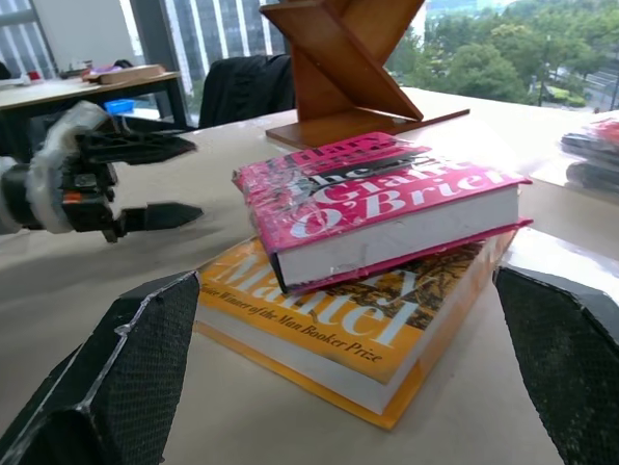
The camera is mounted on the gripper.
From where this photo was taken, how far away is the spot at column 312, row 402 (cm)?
20.6 centimeters
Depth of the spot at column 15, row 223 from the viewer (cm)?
30.4 centimeters
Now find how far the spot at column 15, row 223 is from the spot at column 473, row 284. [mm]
331 millimeters
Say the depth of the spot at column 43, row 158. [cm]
29.5 centimeters
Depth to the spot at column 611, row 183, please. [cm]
35.0 centimeters
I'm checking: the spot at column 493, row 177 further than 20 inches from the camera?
No
